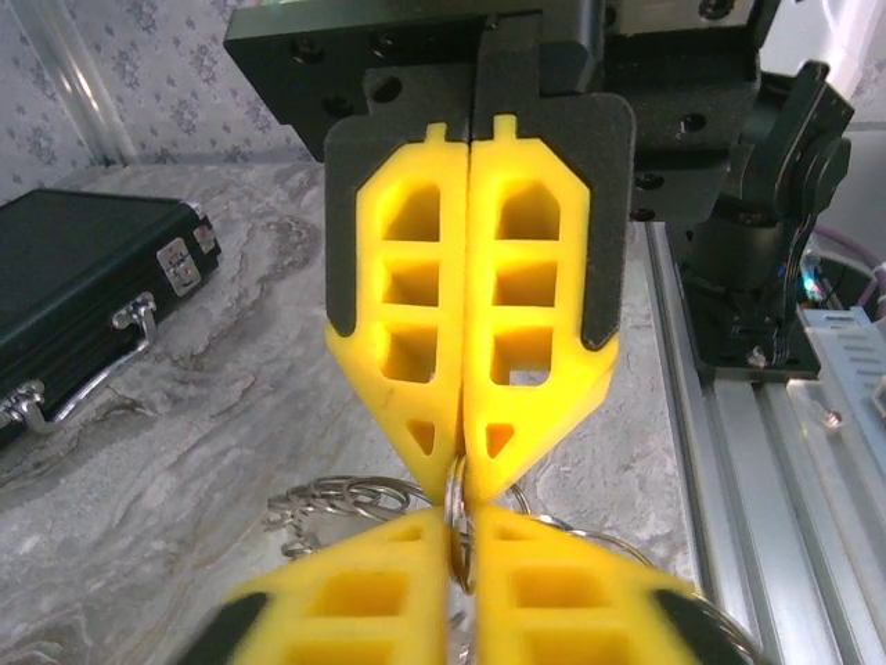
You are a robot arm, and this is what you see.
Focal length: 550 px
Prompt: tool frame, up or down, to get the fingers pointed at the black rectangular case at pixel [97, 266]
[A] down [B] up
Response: [A] down

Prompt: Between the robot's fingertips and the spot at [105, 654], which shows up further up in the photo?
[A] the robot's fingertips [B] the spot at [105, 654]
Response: [A] the robot's fingertips

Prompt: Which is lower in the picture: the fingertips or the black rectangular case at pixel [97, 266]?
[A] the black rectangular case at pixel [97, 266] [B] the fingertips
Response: [B] the fingertips

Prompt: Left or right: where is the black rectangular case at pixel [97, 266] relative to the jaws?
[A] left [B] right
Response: [A] left

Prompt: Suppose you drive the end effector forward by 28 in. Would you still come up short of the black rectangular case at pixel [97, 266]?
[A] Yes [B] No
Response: [B] No

